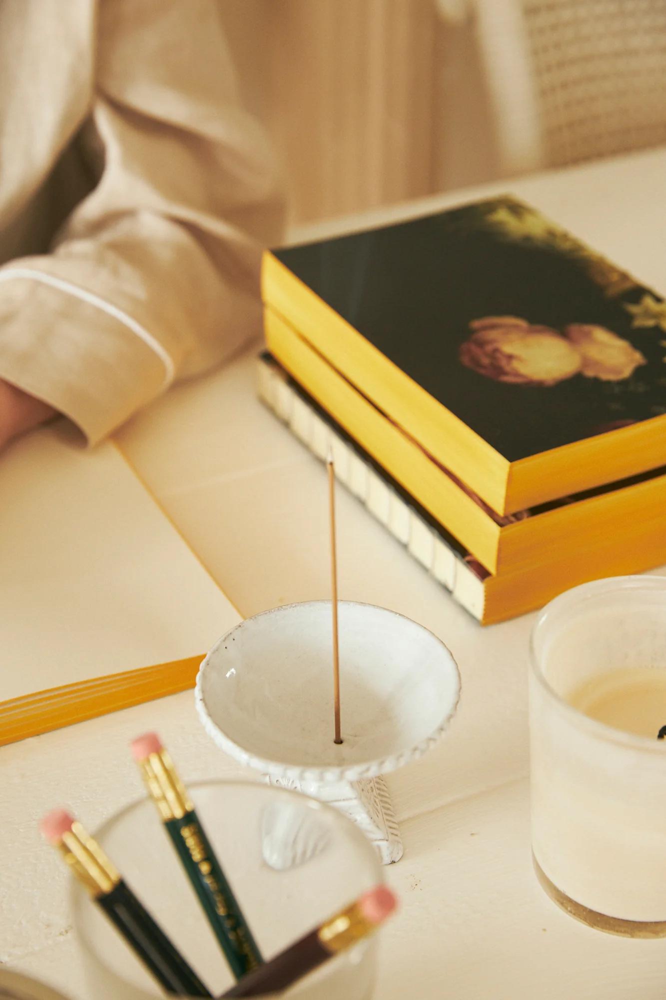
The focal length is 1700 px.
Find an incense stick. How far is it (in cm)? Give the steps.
Location: (334, 589)
Opposite edges: (330, 451), (338, 741)
Apparent span = sqrt((338 - 330)^2 + (741 - 451)^2) = 290 px
Physical span: about 10.2 cm
Depth = focal length * physical span / apparent span = 1700 * 10.2 / 290 = 59.8 cm
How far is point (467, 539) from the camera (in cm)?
72.4
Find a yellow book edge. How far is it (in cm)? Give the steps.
Location: (384, 441)
Opposite edges: (264, 315), (496, 551)
Apparent span = sqrt((496 - 264)^2 + (551 - 315)^2) = 331 px
Physical span: about 15.2 cm
Depth = focal length * physical span / apparent span = 1700 * 15.2 / 331 = 78.1 cm
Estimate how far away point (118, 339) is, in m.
0.861
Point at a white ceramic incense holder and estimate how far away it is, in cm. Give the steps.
Location: (298, 703)
Opposite edges: (200, 669), (440, 733)
Apparent span = sqrt((440 - 200)^2 + (733 - 669)^2) = 248 px
Physical span: about 8.9 cm
Depth = focal length * physical span / apparent span = 1700 * 8.9 / 248 = 61.0 cm
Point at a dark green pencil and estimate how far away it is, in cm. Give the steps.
Location: (197, 855)
Opposite edges: (141, 737), (251, 971)
Apparent span = sqrt((251 - 141)^2 + (971 - 737)^2) = 259 px
Physical span: about 7.5 cm
Depth = focal length * physical span / apparent span = 1700 * 7.5 / 259 = 49.2 cm
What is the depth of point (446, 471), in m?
0.734
